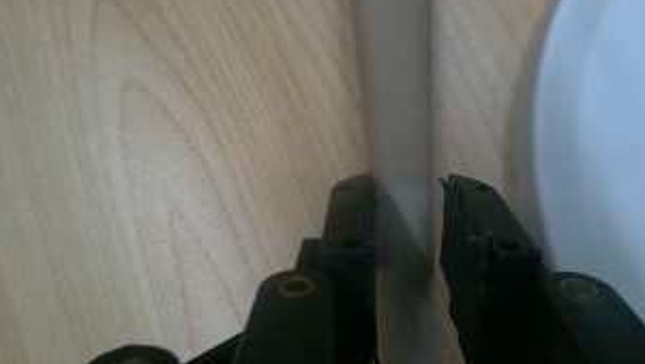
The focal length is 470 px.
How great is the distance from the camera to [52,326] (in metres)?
0.124

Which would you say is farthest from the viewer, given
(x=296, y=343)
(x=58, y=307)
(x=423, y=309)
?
(x=58, y=307)

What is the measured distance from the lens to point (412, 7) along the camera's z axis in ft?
0.386

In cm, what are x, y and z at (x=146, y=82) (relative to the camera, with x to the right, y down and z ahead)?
(-4.9, -2.8, 13.6)

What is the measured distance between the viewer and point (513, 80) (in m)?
0.132

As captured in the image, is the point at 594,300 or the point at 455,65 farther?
the point at 455,65

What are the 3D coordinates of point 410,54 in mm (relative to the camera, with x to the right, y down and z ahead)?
(22, -31, 114)

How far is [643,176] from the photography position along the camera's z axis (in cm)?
11.6

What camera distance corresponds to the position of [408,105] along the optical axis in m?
0.109

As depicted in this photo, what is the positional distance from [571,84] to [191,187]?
106mm

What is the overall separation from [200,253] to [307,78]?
0.057m

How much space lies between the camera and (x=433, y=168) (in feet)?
0.389

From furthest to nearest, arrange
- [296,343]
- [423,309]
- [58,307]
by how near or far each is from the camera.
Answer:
[58,307]
[423,309]
[296,343]

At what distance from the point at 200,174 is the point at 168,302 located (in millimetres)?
35

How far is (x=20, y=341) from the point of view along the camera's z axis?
0.124 m

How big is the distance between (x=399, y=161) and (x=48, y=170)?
9.6 centimetres

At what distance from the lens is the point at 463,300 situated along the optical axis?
0.267ft

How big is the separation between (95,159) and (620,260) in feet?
0.465

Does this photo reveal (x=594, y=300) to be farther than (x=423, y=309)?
No

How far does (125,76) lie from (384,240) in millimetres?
89

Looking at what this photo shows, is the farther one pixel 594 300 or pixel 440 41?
pixel 440 41

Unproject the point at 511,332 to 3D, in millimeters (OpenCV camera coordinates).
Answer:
(32, 25, 75)

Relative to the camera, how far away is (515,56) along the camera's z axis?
134 millimetres
